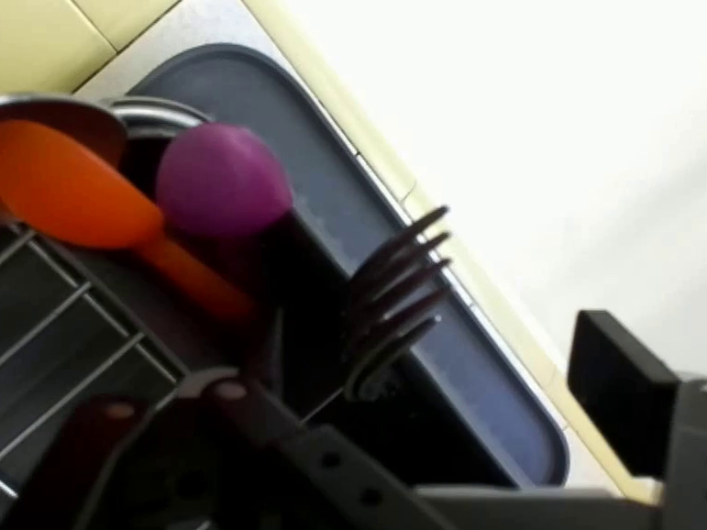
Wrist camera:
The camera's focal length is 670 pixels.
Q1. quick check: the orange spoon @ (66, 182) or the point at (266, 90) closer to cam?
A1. The orange spoon @ (66, 182)

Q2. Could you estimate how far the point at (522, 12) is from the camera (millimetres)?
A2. 533 millimetres

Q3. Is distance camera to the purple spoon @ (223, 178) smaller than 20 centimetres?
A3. Yes

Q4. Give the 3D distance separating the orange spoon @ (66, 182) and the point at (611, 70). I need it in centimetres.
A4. 52.4 centimetres

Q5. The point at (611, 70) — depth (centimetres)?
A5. 56.7 centimetres

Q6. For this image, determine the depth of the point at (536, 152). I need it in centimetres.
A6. 56.4 centimetres

